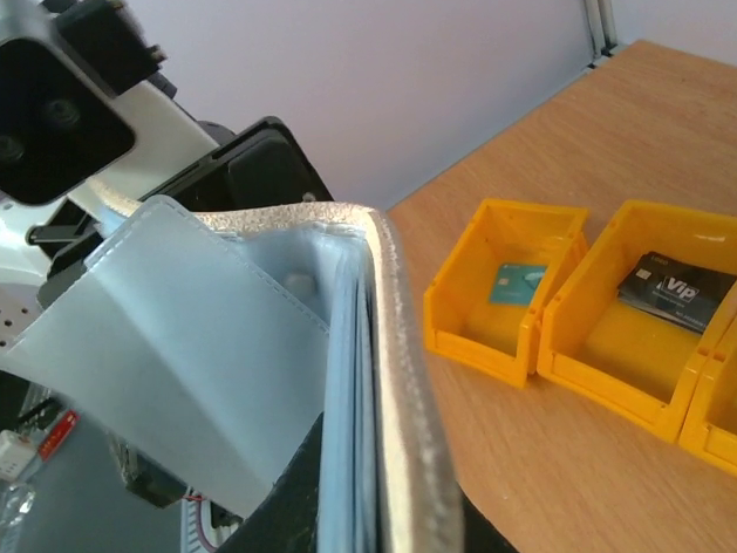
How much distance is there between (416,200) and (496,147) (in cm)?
14.4

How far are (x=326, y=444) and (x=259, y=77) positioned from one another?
64.6 centimetres

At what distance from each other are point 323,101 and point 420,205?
209 millimetres

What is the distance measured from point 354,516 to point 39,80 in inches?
5.07

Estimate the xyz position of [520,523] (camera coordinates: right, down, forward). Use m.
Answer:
(0.128, 0.208, 0.388)

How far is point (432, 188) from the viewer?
0.714 meters

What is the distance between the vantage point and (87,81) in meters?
0.123

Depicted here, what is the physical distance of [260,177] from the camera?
0.150 metres

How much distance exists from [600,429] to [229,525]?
1.355 ft

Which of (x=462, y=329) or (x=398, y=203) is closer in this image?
(x=462, y=329)

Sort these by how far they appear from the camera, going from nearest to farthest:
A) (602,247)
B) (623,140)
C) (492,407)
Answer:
(602,247) < (492,407) < (623,140)

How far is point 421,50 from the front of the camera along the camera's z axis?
26.29 inches

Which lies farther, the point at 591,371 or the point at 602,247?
the point at 602,247

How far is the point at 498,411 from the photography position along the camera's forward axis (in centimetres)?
45.4

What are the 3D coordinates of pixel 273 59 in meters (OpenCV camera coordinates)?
(-0.129, -0.295, 0.618)

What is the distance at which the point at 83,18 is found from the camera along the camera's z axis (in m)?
0.117

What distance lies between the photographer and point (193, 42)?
0.578 m

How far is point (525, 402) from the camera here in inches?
17.53

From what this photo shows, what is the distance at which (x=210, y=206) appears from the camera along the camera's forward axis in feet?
0.507

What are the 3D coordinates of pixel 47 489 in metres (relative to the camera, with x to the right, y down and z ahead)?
(-0.528, 0.350, 0.747)

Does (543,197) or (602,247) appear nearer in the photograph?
(602,247)

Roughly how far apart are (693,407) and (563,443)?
11.6cm

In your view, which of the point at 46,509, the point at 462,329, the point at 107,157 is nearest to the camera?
the point at 107,157
